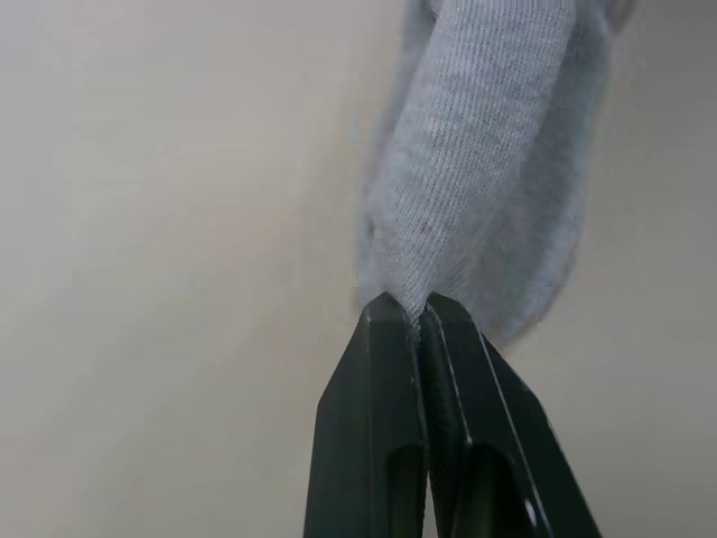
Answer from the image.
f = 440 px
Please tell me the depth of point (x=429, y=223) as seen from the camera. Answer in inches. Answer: Close to 3.3 in.
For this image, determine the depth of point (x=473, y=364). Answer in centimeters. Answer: The camera is 6.7 cm from point (x=473, y=364).
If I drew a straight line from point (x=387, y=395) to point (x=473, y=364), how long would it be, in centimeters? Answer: ~1.5 cm
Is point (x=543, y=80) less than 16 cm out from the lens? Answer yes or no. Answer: yes
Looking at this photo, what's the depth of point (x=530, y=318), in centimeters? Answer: Its depth is about 11.7 cm.
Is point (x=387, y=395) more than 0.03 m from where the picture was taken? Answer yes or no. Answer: yes
